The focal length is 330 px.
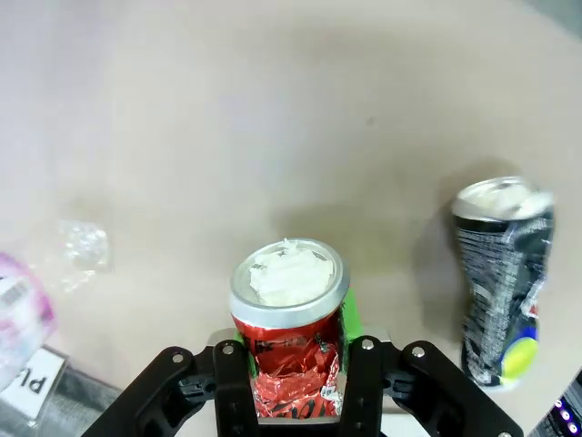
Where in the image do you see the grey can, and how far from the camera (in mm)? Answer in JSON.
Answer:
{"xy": [502, 274], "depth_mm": 136}

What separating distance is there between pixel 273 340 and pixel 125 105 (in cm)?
15.4

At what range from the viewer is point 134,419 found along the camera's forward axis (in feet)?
0.229

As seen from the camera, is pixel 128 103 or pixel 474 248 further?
pixel 128 103

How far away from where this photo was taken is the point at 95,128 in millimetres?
174

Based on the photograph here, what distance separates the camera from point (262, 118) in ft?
0.548

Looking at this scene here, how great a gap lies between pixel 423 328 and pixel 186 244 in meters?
0.169

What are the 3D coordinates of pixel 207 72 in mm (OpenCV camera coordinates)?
(-45, -81, 159)

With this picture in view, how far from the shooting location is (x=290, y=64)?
155mm

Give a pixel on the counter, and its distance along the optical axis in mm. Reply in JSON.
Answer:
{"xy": [183, 109], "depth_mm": 167}

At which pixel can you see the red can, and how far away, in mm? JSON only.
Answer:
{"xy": [289, 314], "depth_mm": 110}

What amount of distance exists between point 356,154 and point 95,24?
177 mm

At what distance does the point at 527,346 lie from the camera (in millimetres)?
161

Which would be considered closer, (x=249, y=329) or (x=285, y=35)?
(x=249, y=329)

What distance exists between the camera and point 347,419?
2.82 inches

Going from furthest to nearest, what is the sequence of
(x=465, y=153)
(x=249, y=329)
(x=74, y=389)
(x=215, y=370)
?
(x=74, y=389) → (x=465, y=153) → (x=249, y=329) → (x=215, y=370)

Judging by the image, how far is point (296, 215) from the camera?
187 mm

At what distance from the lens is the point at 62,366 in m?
0.245

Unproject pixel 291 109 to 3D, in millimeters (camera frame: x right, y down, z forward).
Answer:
(0, -60, 164)

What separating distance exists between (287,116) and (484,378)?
0.194 metres
